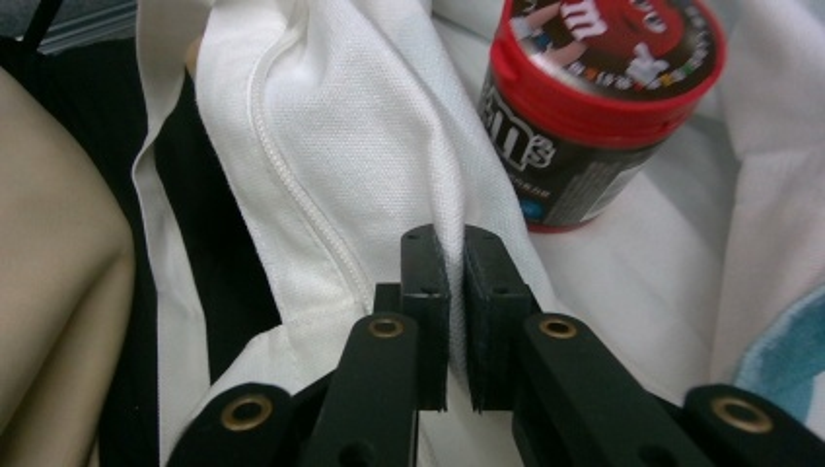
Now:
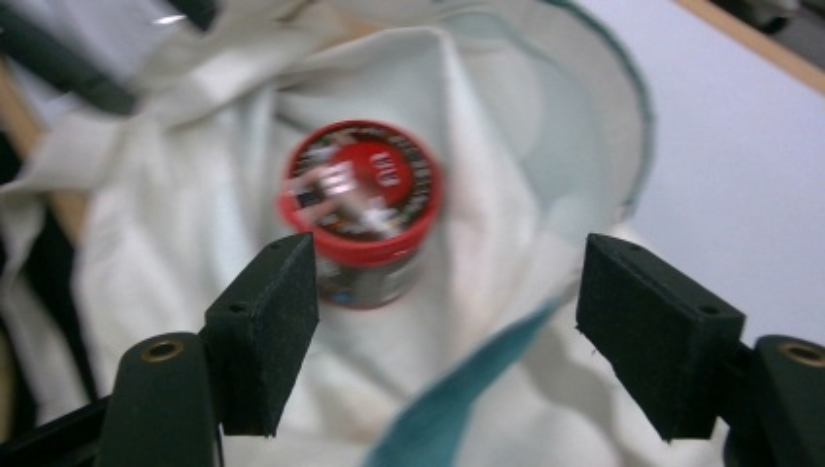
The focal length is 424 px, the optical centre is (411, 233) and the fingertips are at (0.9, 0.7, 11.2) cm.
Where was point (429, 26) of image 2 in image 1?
out of view
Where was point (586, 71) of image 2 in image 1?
out of view
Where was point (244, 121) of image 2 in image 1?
out of view
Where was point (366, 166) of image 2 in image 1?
[623, 7]
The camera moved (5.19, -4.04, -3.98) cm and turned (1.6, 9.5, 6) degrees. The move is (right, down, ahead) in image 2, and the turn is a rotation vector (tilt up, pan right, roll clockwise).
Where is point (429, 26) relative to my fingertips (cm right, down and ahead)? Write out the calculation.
Same point in image 1: out of view, so can't triangulate
Depth by eye ≈ 21.9 cm
Right of the camera = (x - centre x) × depth / focal length = (429 - 411) × 21.9 / 424 = 0.9 cm
Down from the camera = (y - centre y) × depth / focal length = (26 - 233) × 21.9 / 424 = -10.7 cm
From the fingertips = (right, down, depth) - fingertips = (0.9, -10.7, 21.9) - (0.9, 0.7, 11.2) = (0.0, -11.4, 10.7) cm
Between the fingers? no
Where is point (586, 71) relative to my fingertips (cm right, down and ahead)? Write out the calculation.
Same point in image 1: out of view, so can't triangulate
Depth by eye ≈ 21.3 cm
Right of the camera = (x - centre x) × depth / focal length = (586 - 411) × 21.3 / 424 = 8.8 cm
Down from the camera = (y - centre y) × depth / focal length = (71 - 233) × 21.3 / 424 = -8.1 cm
From the fingertips = (right, down, depth) - fingertips = (8.8, -8.1, 21.3) - (0.9, 0.7, 11.2) = (7.9, -8.8, 10.1) cm
Between the fingers? no
